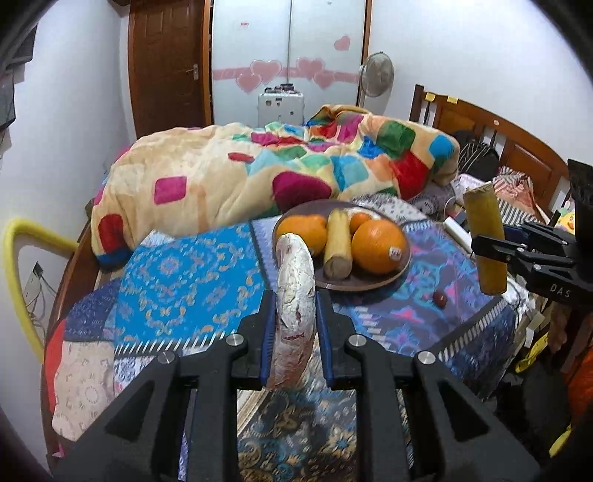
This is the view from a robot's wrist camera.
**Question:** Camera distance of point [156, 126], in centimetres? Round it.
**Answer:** 200cm.

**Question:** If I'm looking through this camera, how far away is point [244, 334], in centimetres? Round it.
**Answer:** 8cm.

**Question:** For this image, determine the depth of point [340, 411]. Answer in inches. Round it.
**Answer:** 6in.

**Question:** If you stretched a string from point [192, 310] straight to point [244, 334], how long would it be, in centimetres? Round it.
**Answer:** 19cm.

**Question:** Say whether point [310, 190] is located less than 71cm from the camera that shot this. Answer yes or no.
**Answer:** Yes.

